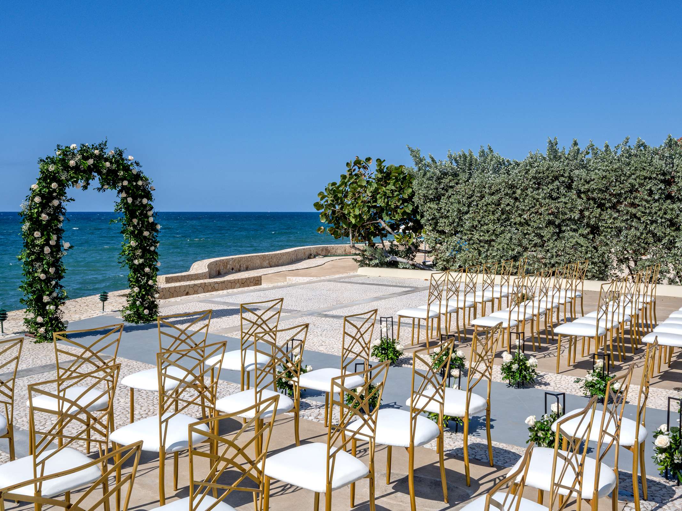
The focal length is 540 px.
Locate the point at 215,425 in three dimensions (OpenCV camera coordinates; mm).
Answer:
(-682, 926, 2940)

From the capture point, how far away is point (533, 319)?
310 inches

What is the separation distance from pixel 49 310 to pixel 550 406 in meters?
7.66

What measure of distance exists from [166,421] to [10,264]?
42349mm

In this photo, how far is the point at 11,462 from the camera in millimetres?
3000

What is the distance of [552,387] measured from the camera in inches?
233

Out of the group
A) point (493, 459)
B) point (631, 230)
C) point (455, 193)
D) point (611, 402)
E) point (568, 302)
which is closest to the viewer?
point (493, 459)

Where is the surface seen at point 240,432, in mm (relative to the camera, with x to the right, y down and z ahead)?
(-480, 850, 2592)

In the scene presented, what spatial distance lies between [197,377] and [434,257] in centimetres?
1400

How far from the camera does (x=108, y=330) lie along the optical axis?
8856 millimetres

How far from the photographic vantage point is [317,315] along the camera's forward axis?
10.2 meters

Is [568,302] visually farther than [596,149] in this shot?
No

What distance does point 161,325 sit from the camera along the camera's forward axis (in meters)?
9.21

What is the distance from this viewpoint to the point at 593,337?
625 cm

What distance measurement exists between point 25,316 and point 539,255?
1189cm

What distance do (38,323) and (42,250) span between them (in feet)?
3.81

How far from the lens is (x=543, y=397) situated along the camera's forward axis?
558 centimetres

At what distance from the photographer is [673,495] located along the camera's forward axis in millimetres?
3512

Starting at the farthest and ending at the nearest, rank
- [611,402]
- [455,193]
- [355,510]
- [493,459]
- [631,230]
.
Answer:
1. [455,193]
2. [631,230]
3. [611,402]
4. [493,459]
5. [355,510]

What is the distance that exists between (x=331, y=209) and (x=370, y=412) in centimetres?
1356

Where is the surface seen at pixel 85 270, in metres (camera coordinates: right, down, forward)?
(-16.65, 1.00, 35.46)

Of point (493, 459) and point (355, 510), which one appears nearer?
point (355, 510)

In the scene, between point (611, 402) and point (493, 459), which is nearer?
point (493, 459)
